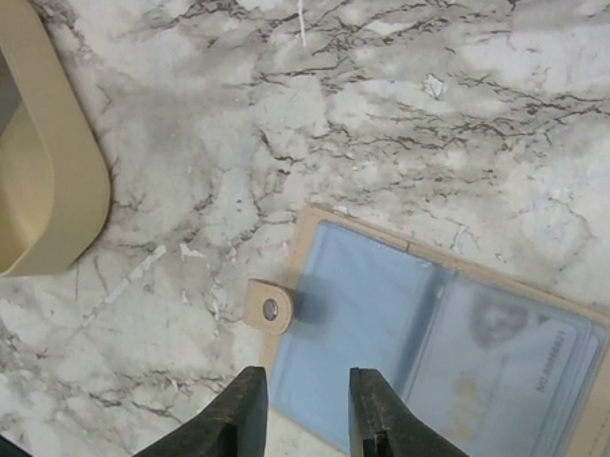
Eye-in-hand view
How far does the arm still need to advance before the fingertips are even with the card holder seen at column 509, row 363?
roughly 51mm

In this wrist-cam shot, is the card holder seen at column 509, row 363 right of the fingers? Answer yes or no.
yes

